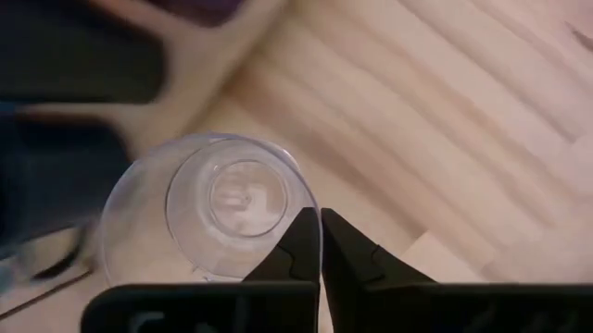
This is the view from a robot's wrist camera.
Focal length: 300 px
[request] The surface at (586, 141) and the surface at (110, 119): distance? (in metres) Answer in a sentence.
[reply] The 3D distance between the surface at (586, 141) and the surface at (110, 119) comes to 0.365m.
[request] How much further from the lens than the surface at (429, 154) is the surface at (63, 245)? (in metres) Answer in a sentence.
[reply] Compared with the surface at (429, 154), the surface at (63, 245) is farther from the lens by 0.050m.
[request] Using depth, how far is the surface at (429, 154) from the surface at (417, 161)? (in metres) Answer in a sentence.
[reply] The segment joining the surface at (429, 154) and the surface at (417, 161) has a length of 0.010m.
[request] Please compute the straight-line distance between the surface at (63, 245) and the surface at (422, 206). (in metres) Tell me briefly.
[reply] Straight-line distance, the surface at (63, 245) to the surface at (422, 206): 0.334m.
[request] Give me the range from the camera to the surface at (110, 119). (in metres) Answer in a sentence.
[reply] The distance from the camera to the surface at (110, 119) is 0.250m.
